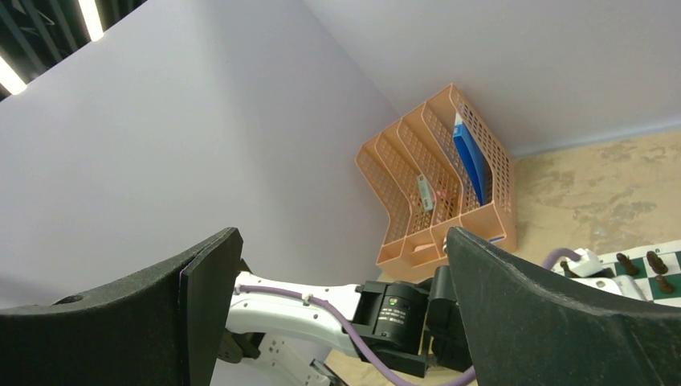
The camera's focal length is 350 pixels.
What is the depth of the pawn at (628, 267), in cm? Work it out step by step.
Real size ~ 4.2 cm
Edges: (616, 255), (636, 274)
Size in pixels = sqrt((636 - 616)**2 + (274 - 255)**2) = 28 px
Distance from the camera = focal length * real size / size in pixels = 350 * 4.2 / 28 = 52.5 cm
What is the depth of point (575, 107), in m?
0.743
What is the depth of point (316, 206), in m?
0.964
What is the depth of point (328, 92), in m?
0.999
